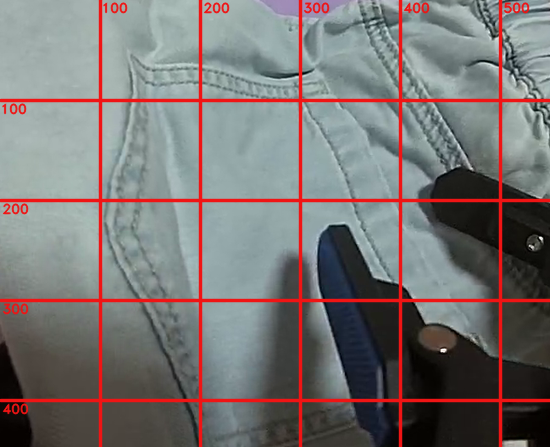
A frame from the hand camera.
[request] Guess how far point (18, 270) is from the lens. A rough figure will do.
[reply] Roughly 8 cm
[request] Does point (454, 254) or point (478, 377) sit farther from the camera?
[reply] Point (454, 254)
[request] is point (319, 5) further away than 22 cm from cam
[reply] Yes
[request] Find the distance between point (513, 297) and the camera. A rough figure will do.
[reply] Roughly 14 cm
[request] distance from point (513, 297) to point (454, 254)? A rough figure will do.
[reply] Roughly 2 cm
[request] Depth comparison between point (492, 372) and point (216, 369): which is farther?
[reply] Point (216, 369)
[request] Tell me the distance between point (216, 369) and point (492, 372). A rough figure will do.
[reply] Roughly 6 cm
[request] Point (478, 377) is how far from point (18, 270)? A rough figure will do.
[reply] Roughly 7 cm
